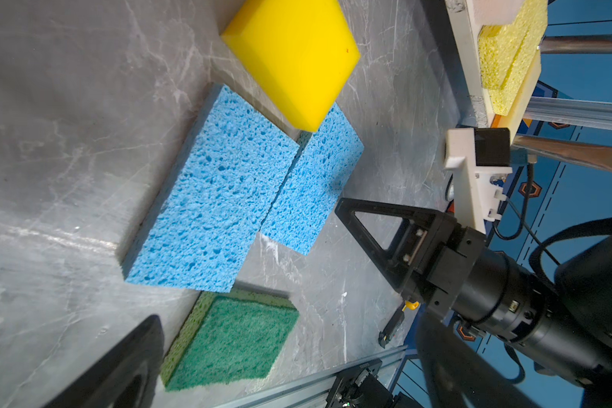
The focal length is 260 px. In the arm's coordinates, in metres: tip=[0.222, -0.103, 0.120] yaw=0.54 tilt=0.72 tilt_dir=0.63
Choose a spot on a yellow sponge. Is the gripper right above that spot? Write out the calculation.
Yellow sponge: at (288, 36)
Spot straight below the gripper: (185, 220)
Offset right in the picture ≈ 0.073 m
Offset up in the picture ≈ 0.098 m
Picture right, in the arm's axes = (cos(yaw), sin(yaw)) = (cos(0.54), sin(0.54)) = (0.858, 0.514)
Picture up, in the arm's axes = (-sin(yaw), cos(yaw)) = (-0.514, 0.858)
Move = offset right · picture right + offset up · picture up = 0.073 · (0.858, 0.514) + 0.098 · (-0.514, 0.858) = (0.012, 0.122) m
Goal = tip + move = (0.222, -0.103) + (0.012, 0.122) = (0.234, 0.019) m
Length of the move = √(0.012² + 0.122²) = 0.123 m
Lined up (within 0.02 m)? 0.123 ≥ 0.02, so no
